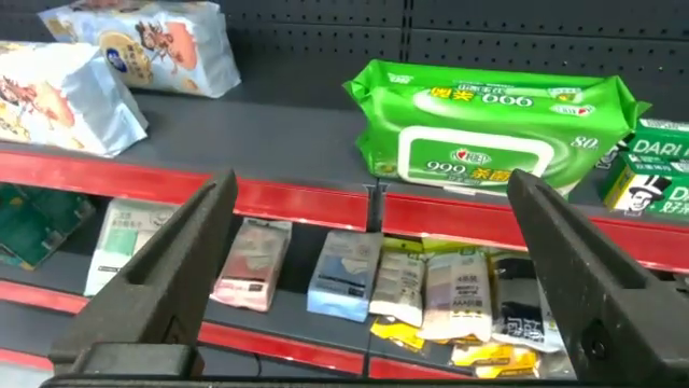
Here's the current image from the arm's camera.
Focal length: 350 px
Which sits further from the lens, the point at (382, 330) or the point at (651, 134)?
point at (382, 330)
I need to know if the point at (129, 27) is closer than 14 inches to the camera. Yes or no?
No.
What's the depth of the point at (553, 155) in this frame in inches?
10.5
